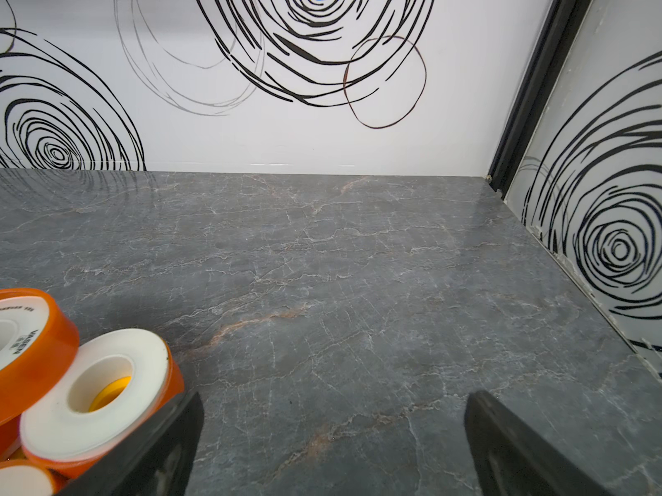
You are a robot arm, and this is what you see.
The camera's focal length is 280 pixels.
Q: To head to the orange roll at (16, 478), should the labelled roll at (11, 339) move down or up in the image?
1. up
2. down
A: 2.
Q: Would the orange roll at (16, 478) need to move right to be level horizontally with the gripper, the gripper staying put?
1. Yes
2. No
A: 1.
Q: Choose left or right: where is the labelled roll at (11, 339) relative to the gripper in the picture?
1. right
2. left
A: 2.
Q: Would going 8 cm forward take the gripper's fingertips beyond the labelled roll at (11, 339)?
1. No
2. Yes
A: 2.
